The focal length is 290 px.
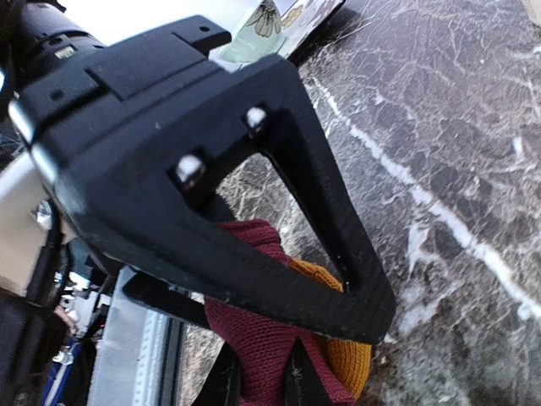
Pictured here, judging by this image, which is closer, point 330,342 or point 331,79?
point 330,342

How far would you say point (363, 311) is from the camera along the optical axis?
0.241 ft

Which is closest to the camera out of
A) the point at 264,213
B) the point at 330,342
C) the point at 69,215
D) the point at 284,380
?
the point at 69,215

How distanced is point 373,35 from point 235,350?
233 millimetres

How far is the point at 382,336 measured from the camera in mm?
77

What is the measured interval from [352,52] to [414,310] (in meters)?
0.202

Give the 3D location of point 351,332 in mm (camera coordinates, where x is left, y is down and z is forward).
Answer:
(-24, 34, 70)

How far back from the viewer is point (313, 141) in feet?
0.241

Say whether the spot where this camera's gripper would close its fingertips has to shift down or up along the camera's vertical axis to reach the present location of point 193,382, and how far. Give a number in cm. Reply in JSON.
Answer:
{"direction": "down", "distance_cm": 8.2}

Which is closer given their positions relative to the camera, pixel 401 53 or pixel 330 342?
pixel 330 342

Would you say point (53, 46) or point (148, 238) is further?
point (53, 46)

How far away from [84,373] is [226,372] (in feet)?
3.158

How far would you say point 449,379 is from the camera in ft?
0.218

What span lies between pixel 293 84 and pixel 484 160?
3.14 inches

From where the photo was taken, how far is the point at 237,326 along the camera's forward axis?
3.14 inches

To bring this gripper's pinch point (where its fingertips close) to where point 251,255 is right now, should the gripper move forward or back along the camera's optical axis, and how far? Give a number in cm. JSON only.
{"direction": "back", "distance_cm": 3.5}

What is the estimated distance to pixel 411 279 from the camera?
97mm

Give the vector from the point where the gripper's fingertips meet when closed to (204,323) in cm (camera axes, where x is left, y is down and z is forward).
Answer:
(2.4, -0.2, 1.8)

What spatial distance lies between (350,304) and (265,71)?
0.065 m

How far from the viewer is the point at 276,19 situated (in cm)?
32.3

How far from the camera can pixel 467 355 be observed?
6.6cm

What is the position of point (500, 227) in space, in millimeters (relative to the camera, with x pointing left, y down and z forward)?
(-80, 8, 74)

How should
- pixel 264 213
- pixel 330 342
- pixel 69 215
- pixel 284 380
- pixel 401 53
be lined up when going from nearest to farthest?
pixel 69 215, pixel 284 380, pixel 330 342, pixel 401 53, pixel 264 213

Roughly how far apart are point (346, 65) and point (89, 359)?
1013mm

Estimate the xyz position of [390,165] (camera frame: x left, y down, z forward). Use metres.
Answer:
(-0.062, -0.018, 0.130)

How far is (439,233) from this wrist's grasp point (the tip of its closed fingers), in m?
0.078

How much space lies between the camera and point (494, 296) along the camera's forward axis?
67 mm
